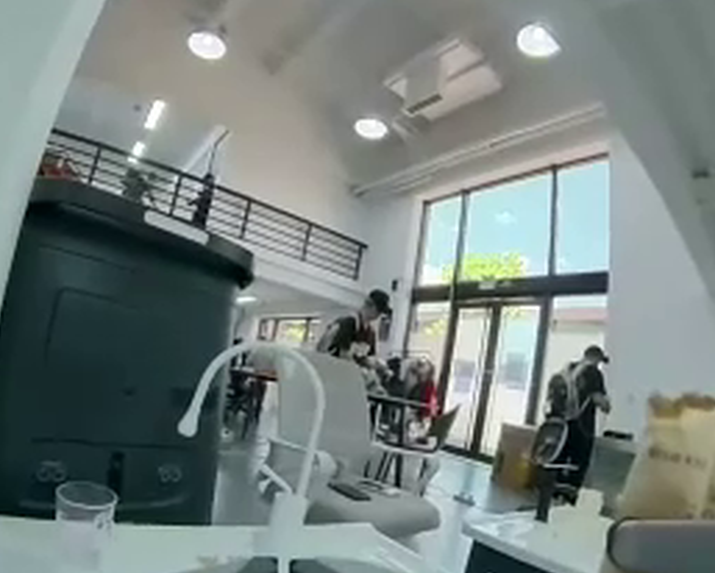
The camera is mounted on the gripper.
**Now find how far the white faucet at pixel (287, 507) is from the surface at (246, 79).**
Approximately 6544 mm.

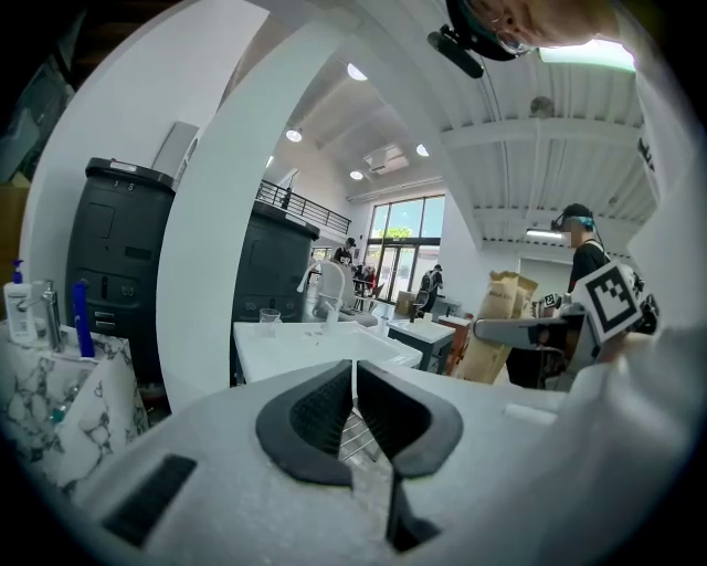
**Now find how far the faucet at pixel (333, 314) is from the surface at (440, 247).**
Approximately 5161 mm.

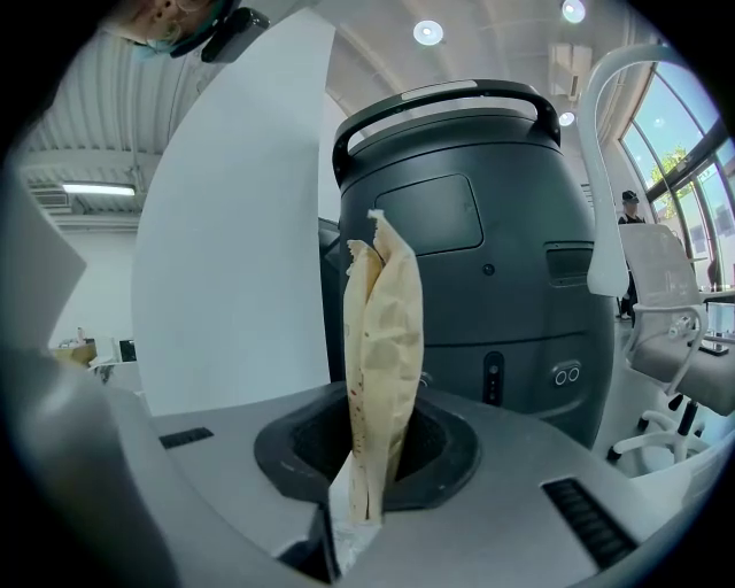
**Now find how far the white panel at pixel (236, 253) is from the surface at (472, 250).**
Approximately 306 mm.

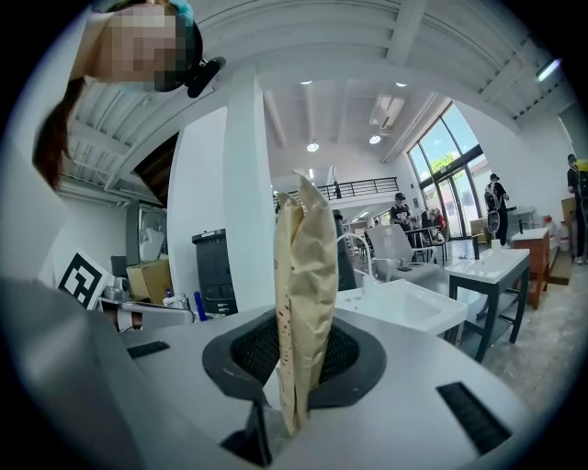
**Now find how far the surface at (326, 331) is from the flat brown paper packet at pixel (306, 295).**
Approximately 27 mm.

